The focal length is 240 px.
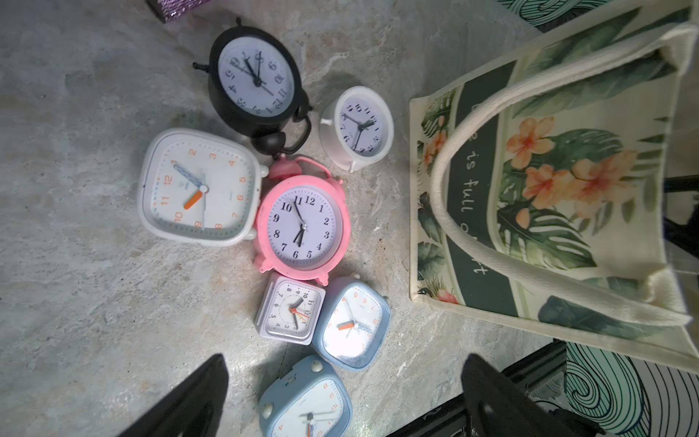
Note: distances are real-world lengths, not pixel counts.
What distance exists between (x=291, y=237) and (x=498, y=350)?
486 millimetres

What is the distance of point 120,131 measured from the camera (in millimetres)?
219

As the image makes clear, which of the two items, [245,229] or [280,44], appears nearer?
[245,229]

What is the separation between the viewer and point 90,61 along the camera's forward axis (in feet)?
0.695

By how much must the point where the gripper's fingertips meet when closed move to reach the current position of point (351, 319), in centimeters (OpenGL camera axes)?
(0.8, -6.1, -21.0)

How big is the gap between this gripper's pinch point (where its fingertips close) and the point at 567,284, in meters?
0.188

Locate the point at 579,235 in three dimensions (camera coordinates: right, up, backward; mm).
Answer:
(185, -9, -192)

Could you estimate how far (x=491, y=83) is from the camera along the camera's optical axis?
0.283 meters

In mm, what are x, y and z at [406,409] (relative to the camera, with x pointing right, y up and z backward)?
(96, -270, -378)

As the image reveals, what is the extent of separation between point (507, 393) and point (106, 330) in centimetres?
29.4

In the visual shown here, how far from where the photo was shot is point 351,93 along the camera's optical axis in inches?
11.38

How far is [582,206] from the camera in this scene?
0.633 ft

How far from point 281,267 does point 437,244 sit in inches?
8.21

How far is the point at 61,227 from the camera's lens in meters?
0.198

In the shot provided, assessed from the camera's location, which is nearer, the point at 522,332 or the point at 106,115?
the point at 106,115

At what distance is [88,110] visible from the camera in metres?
0.209

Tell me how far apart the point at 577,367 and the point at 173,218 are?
91.5 centimetres

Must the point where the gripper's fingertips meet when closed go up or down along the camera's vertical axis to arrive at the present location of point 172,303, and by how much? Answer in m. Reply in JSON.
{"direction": "down", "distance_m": 0.022}

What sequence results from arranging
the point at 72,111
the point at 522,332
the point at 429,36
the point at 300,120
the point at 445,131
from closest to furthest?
the point at 72,111
the point at 300,120
the point at 445,131
the point at 429,36
the point at 522,332

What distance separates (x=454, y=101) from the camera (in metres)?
0.320

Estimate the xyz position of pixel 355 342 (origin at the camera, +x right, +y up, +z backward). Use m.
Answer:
(0.013, -0.141, -0.307)

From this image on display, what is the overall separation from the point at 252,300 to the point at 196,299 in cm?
5.4

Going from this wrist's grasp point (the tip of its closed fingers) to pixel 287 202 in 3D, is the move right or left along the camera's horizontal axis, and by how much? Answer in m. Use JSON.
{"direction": "left", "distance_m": 0.062}

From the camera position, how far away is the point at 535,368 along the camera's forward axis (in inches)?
21.76

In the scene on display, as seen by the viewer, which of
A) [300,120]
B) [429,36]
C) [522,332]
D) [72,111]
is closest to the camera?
[72,111]

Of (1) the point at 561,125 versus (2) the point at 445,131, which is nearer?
(1) the point at 561,125

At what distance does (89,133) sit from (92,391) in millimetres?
209
